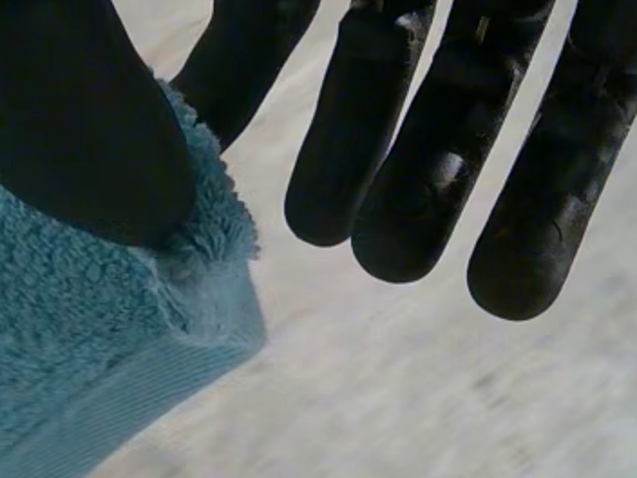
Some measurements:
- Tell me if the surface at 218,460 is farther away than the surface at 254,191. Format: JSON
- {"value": false}
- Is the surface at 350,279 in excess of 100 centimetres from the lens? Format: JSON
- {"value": false}
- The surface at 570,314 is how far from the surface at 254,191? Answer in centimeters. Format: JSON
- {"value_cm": 36.9}
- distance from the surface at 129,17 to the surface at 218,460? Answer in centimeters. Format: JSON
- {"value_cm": 48.0}
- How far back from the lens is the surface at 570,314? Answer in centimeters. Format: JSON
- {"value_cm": 78.2}
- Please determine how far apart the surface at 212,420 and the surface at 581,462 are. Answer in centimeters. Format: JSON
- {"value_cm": 37.1}
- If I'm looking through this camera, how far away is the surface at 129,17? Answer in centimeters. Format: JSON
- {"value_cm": 78.0}
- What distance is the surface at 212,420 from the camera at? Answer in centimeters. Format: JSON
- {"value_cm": 60.2}
